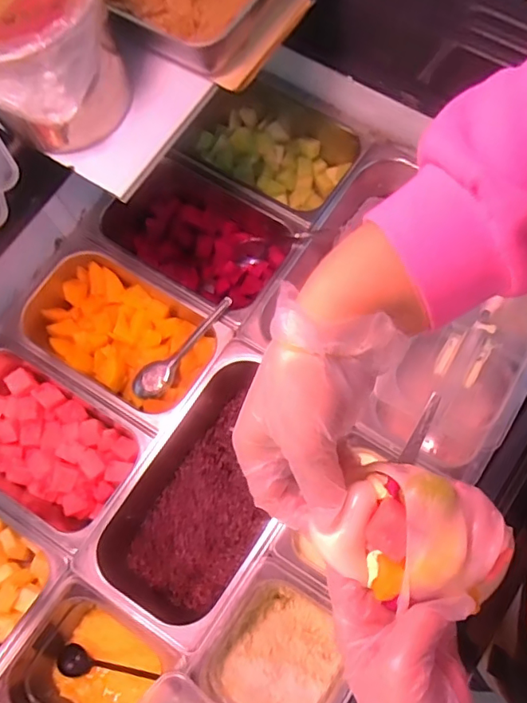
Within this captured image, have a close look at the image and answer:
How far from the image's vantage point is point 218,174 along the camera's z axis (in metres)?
0.74

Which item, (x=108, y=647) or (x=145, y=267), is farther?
(x=145, y=267)

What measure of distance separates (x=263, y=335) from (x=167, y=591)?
13.19 inches

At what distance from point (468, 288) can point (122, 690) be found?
0.59 m

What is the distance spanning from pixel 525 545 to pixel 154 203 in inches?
26.70

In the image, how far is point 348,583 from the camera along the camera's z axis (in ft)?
0.92

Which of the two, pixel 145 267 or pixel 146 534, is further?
pixel 145 267

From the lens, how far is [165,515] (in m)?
0.63

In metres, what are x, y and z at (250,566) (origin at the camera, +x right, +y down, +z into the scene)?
(-0.013, 0.241, 0.531)

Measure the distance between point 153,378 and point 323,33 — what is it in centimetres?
46.1

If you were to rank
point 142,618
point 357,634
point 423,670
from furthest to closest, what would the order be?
point 142,618
point 357,634
point 423,670

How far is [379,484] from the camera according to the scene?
0.30m

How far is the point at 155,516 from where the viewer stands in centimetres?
63.2

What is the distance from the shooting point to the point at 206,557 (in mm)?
604

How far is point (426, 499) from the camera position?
10.82 inches

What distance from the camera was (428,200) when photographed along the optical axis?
0.854 ft

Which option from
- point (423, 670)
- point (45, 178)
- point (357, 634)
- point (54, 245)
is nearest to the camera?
point (423, 670)

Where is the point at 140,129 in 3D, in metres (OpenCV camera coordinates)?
(-0.116, -0.210, 0.568)

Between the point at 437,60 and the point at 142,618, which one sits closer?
the point at 142,618

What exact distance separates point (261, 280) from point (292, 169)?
18.8 cm

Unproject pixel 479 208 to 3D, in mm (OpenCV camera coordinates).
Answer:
(104, -65, 249)

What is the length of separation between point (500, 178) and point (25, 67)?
38.7 centimetres

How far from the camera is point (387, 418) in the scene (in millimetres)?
610
